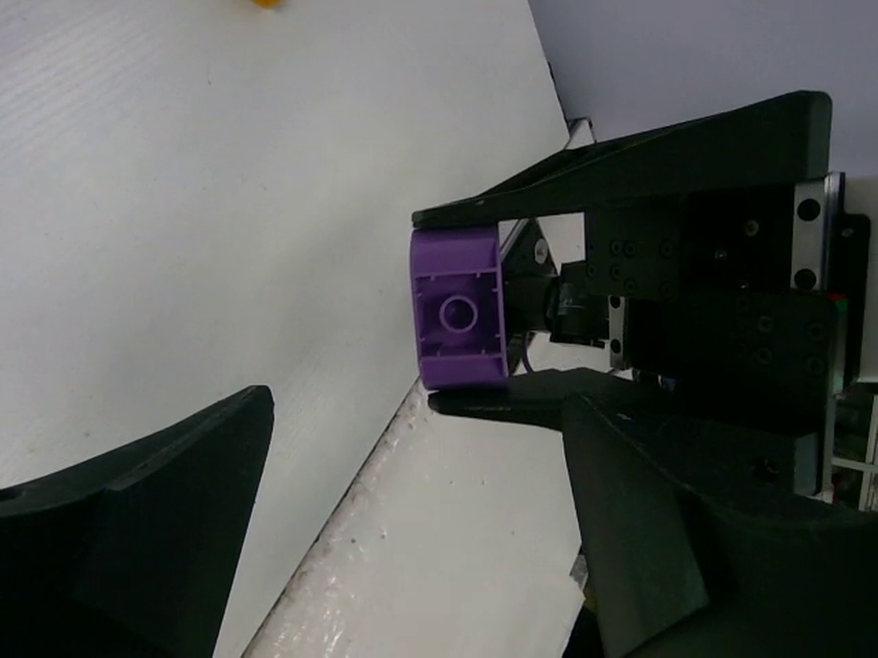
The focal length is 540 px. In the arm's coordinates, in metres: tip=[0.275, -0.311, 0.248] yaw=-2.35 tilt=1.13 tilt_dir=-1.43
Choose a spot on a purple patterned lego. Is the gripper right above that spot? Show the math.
Purple patterned lego: pixel (456, 263)
Going straight down, the gripper lands at: (100, 347)
Gap right in the picture ≈ 0.037 m
Gap up in the picture ≈ 0.039 m
Picture right, in the arm's axes = (cos(yaw), sin(yaw)) = (cos(-2.35), sin(-2.35)) = (-0.703, -0.711)
Picture up, in the arm's axes = (-sin(yaw), cos(yaw)) = (0.711, -0.703)
Move = gap right * picture right + gap up * picture up = 0.037 * (-0.703, -0.711) + 0.039 * (0.711, -0.703) = (0.002, -0.054) m
Goal = tip + move = (0.275, -0.311) + (0.002, -0.054) = (0.277, -0.365) m
Length of the move = sqrt(0.002^2 + (-0.054)^2) = 0.054 m
Lined up (within 0.02 m)? 0.054 >= 0.02, so no
